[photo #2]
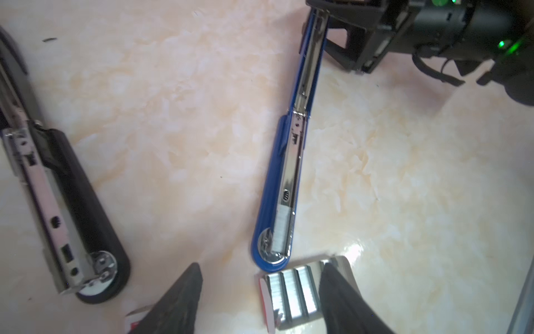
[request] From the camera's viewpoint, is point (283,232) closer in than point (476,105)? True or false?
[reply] true
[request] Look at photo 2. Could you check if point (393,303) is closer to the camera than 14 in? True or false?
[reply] true
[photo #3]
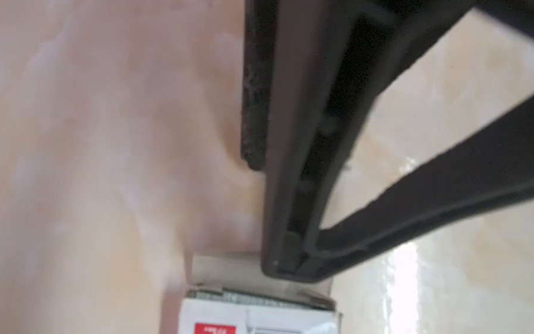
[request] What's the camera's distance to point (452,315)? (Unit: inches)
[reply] 4.3 in
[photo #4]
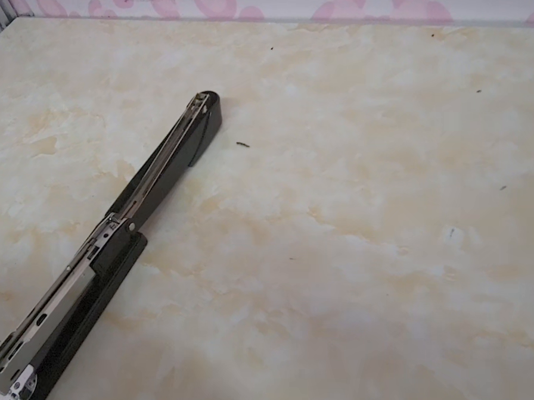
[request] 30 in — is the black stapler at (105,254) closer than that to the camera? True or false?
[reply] true
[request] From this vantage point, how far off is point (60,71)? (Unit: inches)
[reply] 19.0 in
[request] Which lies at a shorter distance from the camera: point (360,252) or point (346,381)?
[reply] point (346,381)
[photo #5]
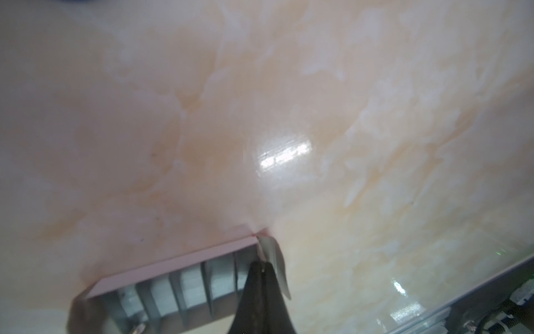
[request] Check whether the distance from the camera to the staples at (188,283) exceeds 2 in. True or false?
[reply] true
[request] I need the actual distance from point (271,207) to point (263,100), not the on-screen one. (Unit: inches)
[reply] 1.7 in
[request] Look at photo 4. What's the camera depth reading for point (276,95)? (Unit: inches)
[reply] 15.5 in
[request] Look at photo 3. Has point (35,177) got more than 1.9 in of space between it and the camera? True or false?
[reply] true
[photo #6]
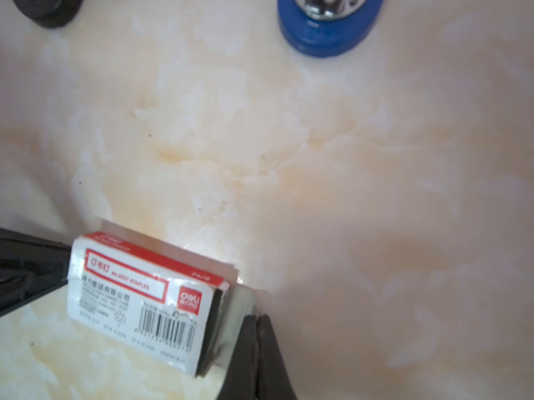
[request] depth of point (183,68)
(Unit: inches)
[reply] 3.8 in
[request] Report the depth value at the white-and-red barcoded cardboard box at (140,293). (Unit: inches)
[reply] 3.7 in
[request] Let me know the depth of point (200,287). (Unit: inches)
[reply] 3.6 in
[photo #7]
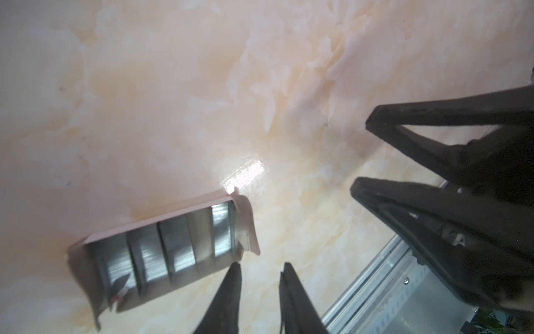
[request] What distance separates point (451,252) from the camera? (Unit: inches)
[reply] 3.7 in
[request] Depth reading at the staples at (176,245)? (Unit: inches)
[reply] 4.0 in
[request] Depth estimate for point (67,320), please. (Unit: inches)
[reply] 3.4 in
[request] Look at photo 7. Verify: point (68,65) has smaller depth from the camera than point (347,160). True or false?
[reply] true
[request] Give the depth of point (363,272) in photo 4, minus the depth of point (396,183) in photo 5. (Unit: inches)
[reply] 6.7 in
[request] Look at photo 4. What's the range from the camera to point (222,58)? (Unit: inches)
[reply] 17.4 in
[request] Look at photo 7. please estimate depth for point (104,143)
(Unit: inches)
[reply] 3.2 in
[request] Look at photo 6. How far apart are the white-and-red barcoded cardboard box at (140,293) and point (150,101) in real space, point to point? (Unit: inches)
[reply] 3.2 in
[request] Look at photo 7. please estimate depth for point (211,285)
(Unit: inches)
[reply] 4.8 in
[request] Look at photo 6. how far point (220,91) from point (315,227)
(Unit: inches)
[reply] 2.6 in
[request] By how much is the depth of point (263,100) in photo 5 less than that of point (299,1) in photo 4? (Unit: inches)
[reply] 16.4 in
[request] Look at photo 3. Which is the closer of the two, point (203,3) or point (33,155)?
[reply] point (33,155)
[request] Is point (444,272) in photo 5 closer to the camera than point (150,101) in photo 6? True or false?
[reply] false
